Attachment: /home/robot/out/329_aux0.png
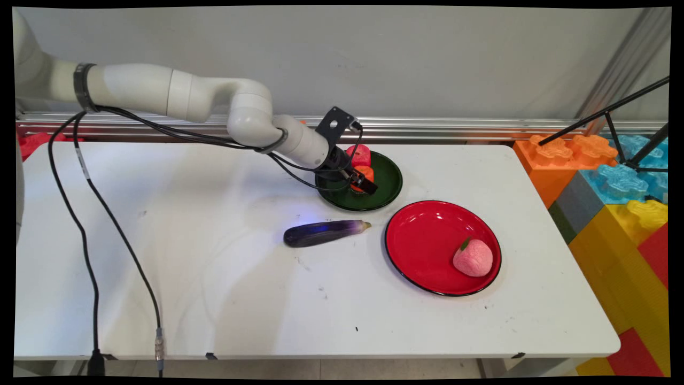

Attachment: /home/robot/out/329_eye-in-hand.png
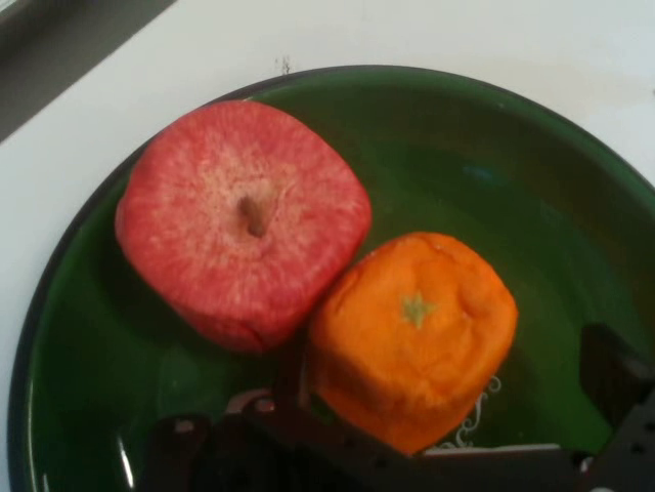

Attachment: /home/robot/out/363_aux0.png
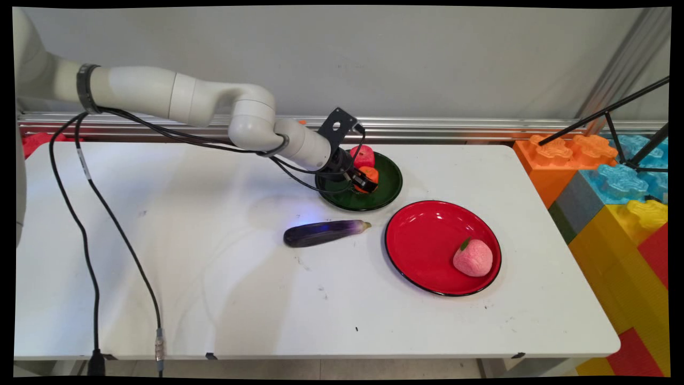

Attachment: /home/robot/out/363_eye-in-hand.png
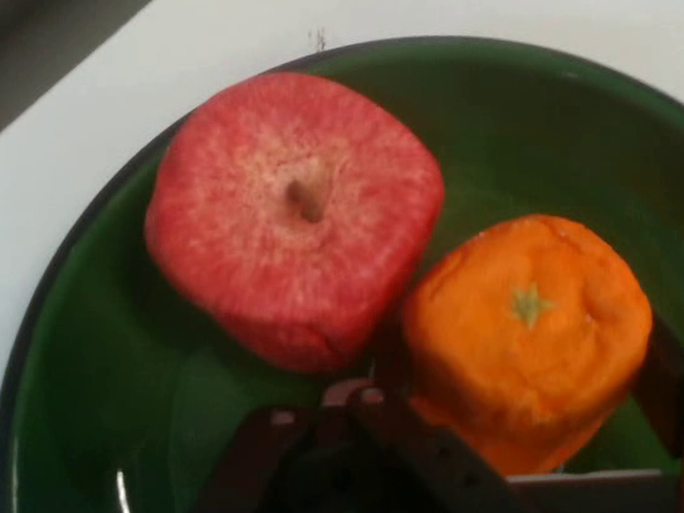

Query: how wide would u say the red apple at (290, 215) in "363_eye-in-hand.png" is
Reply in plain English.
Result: I'd put it at 66 millimetres.
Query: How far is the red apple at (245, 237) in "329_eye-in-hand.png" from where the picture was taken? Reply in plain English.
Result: 170 millimetres.
